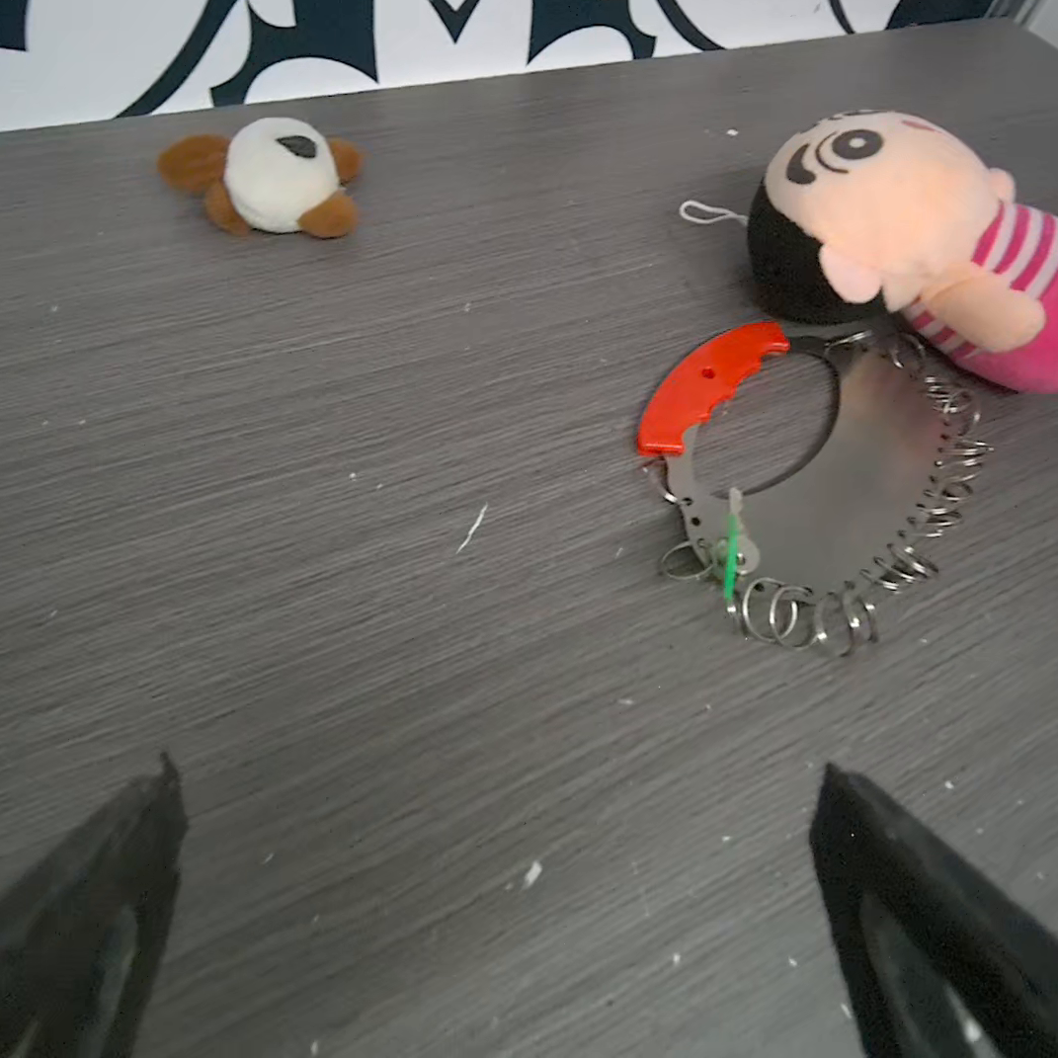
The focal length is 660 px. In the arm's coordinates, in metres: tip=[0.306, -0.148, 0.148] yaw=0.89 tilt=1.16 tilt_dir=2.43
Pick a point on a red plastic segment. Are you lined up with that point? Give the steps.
Red plastic segment: at (728, 360)
Where the gripper would land, going straight down: (454, 930)
Error right in the image ≈ 0.133 m
Error up in the image ≈ 0.224 m
Image right, in the arm's axes = (cos(yaw), sin(yaw)) = (cos(0.89), sin(0.89)) = (0.629, 0.777)
Image up, in the arm's axes = (-sin(yaw), cos(yaw)) = (-0.777, 0.629)
Move = error right × image right + error up × image up = 0.133 × (0.629, 0.777) + 0.224 × (-0.777, 0.629) = (-0.090, 0.244) m
Goal = tip + move = (0.306, -0.148) + (-0.090, 0.244) = (0.216, 0.096) m
Distance to move = √((-0.090)² + 0.244²) = 0.260 m
Lined up (within 0.02 m)? 0.260 ≥ 0.02, so no
